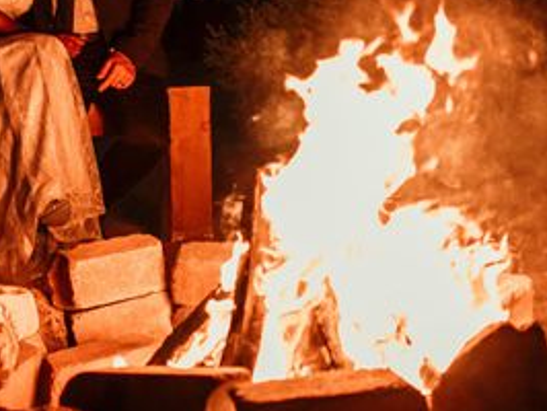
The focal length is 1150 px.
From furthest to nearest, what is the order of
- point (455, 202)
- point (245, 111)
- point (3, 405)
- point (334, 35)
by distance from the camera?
point (245, 111)
point (334, 35)
point (455, 202)
point (3, 405)

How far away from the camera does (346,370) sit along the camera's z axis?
365 cm

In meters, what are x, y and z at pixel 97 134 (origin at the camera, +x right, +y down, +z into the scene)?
(-1.01, -0.40, 6.51)

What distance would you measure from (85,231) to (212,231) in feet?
3.80

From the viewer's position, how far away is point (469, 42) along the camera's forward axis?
8987mm

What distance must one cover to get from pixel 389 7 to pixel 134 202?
2.89 metres

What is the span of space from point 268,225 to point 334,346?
0.61 meters

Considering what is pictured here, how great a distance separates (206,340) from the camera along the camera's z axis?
438 cm

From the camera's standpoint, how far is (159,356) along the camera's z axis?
4.41 metres

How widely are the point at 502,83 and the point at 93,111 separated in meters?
3.62

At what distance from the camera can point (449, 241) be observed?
4534 mm

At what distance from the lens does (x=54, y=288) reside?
5.08 meters

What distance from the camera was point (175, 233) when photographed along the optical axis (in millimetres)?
6592

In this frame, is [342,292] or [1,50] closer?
[342,292]

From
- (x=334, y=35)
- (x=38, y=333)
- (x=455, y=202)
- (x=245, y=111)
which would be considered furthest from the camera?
(x=245, y=111)

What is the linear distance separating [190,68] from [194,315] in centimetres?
1864

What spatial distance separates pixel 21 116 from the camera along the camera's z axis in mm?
5717

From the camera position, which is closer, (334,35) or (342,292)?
(342,292)

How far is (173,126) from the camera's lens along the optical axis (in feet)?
21.2

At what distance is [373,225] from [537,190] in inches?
161

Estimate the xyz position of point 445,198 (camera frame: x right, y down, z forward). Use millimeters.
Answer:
(1116, -55, 7691)

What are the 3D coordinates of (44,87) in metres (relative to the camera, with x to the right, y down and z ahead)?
(-1.16, -0.60, 5.72)

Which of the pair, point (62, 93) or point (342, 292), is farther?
point (62, 93)
